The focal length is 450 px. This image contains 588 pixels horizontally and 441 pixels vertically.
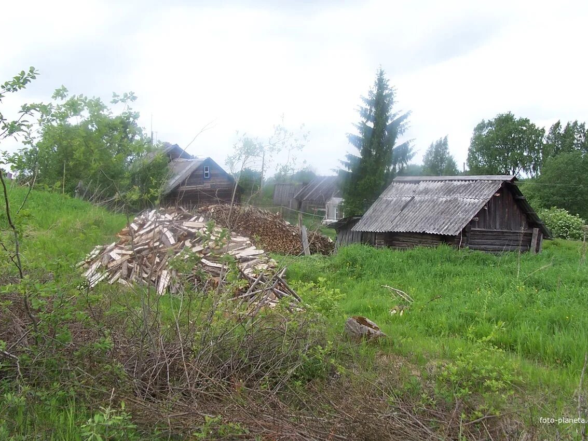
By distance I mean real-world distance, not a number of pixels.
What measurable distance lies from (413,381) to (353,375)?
58 centimetres

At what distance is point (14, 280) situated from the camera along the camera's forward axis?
536cm

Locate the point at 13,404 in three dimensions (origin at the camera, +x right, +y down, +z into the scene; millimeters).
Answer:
(-2183, 1437, 3472)

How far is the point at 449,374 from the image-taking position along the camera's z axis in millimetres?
4412

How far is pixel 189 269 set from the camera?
364cm

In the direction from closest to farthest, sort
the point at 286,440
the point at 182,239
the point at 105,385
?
the point at 286,440 < the point at 105,385 < the point at 182,239

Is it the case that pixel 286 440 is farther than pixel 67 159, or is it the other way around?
pixel 67 159

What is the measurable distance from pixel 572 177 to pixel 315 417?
48011 millimetres

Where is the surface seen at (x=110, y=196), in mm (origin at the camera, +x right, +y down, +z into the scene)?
(-6808, -875, 16524)

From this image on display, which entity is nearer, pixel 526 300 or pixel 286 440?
pixel 286 440

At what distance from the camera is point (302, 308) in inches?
211

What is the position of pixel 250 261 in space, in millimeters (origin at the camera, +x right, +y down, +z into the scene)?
(-1031, 976, 10679)

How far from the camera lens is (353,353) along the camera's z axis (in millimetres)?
5044

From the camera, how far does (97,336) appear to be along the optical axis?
444 cm

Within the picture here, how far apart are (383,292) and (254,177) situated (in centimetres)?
437

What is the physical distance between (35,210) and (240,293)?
8.63 metres

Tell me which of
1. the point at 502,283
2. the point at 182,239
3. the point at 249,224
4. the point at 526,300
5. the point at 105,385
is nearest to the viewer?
the point at 105,385

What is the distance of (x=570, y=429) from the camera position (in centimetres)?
335

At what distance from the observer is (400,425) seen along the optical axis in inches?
129

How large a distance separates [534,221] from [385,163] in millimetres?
14315

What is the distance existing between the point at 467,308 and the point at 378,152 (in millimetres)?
25373

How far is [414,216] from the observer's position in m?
17.5

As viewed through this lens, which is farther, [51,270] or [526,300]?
[526,300]
